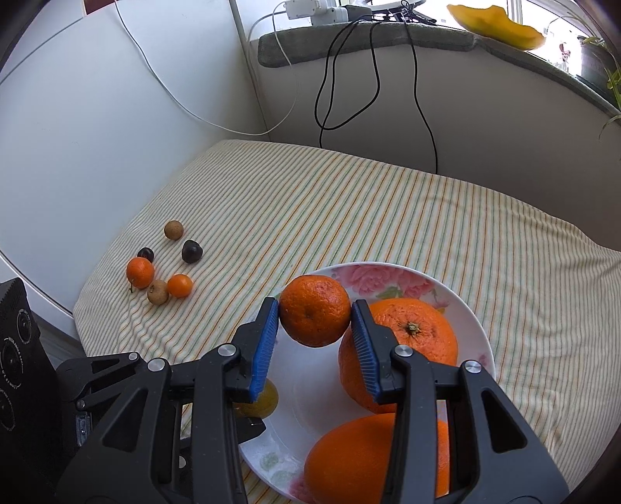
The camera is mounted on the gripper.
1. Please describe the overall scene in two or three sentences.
A black gripper with blue fingertips holds a small orange fruit over a plate that carries larger orange fruits. Several small round items in orange, brown and black lie on the left side of the cloth-covered table. Behind the table, cables hang from a grey ledge on which a yellow dish rests near a window.
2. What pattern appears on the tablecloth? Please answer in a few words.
Thin, multicoloured stripes
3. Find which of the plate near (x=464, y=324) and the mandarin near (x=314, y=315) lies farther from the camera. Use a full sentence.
When the plate near (x=464, y=324) and the mandarin near (x=314, y=315) are compared by camera distance, the farther is the plate.
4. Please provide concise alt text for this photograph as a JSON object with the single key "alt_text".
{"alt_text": "A black gripper with blue fingertips holds a small orange fruit above a plate on a cloth-covered table."}
